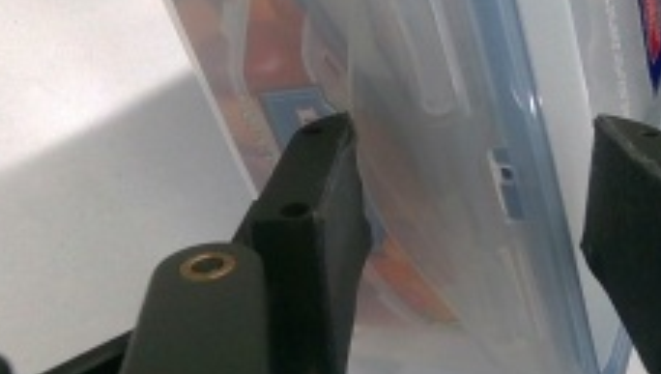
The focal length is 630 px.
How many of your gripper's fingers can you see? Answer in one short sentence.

I can see two gripper fingers.

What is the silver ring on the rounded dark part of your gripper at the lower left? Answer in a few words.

The ring is brass-coloured, not silver.

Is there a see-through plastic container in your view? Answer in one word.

Yes

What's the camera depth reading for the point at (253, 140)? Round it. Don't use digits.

Six inches.

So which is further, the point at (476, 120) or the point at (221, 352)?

The point at (476, 120).

